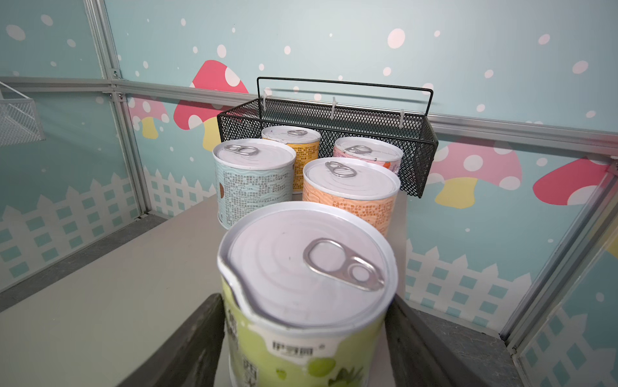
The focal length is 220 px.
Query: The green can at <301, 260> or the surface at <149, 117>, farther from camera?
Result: The surface at <149, 117>
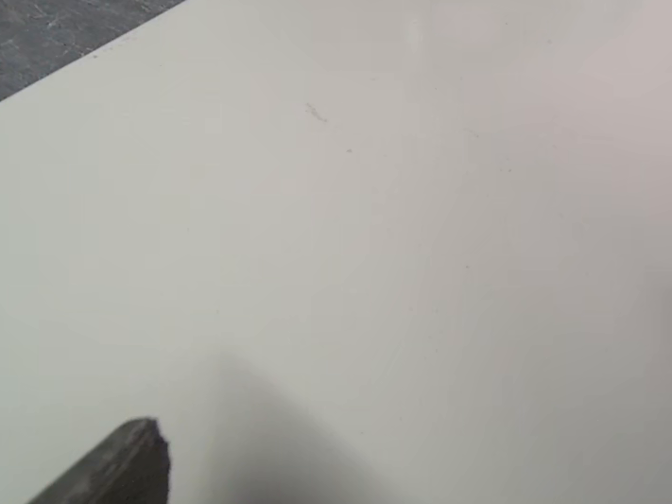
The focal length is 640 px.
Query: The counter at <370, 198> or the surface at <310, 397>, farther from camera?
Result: The counter at <370, 198>
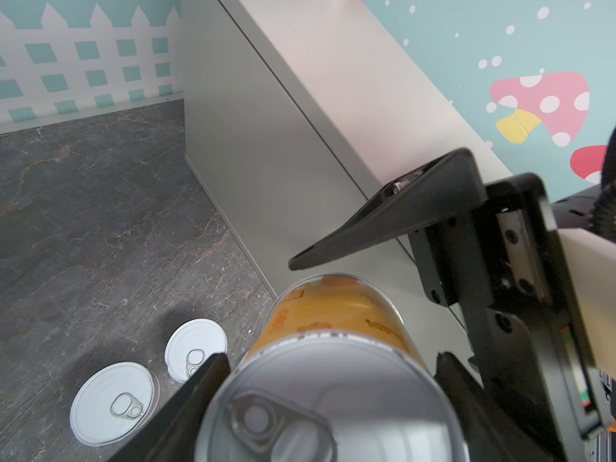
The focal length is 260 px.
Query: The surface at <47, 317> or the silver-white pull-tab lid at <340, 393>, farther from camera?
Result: The surface at <47, 317>
